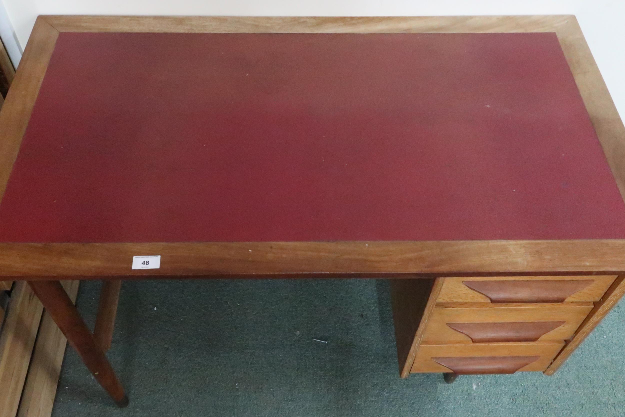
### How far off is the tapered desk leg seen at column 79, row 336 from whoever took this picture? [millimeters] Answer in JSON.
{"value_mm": 1500}

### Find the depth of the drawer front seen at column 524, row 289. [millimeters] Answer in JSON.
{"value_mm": 1409}

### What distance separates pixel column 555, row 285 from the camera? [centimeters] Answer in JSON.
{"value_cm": 140.6}

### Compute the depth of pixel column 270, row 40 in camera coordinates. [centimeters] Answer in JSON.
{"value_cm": 161.4}

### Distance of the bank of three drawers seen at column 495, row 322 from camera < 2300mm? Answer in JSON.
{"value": true}

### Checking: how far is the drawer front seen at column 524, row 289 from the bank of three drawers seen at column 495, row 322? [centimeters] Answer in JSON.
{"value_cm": 13.9}

